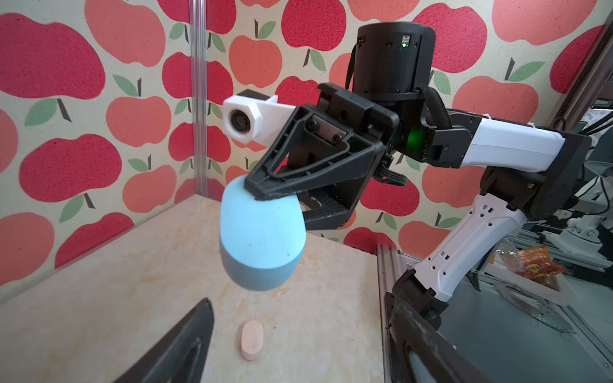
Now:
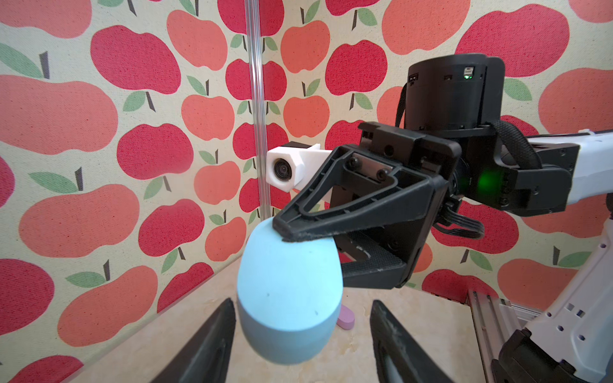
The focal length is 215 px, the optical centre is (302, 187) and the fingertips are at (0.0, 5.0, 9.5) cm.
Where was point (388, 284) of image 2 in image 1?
[334, 226]
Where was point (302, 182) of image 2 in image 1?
[260, 135]
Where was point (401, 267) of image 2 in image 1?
[344, 213]
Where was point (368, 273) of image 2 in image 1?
[320, 219]
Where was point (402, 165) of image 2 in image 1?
[353, 131]
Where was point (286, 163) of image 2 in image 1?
[244, 115]
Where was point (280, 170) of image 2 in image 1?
[237, 121]
